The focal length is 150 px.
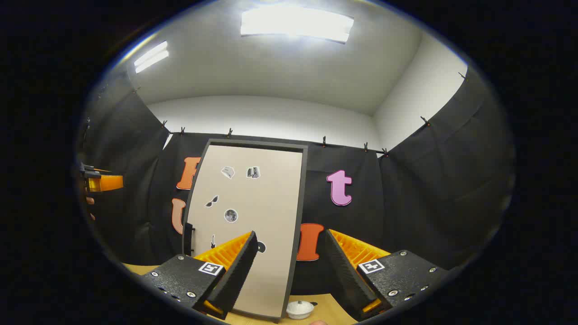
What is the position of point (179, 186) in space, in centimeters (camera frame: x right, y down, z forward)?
(-82.3, 17.3, 83.9)

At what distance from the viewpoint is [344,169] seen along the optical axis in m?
1.048

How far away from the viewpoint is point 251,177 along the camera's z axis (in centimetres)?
46.8

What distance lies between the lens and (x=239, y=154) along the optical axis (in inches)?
19.86

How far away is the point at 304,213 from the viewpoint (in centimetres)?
86.9

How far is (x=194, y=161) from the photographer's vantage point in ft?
3.135

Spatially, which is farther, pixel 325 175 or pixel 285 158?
pixel 325 175

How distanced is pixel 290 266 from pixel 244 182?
0.342 meters

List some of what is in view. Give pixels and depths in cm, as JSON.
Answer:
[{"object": "dark handle", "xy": [188, 238], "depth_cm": 34.6}, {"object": "cabinet door", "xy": [246, 225], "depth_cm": 39.5}]

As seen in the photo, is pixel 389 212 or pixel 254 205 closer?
pixel 254 205

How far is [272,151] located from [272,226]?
292 millimetres

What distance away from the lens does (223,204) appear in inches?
16.57

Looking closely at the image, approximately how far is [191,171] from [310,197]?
2.924ft

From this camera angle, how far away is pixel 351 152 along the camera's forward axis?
1.134m

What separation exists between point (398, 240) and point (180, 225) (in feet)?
4.775

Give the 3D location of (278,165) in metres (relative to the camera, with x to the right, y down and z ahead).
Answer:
(-0.040, -0.003, 0.495)

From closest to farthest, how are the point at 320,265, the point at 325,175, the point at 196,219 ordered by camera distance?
the point at 196,219, the point at 320,265, the point at 325,175

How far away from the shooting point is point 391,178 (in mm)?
945
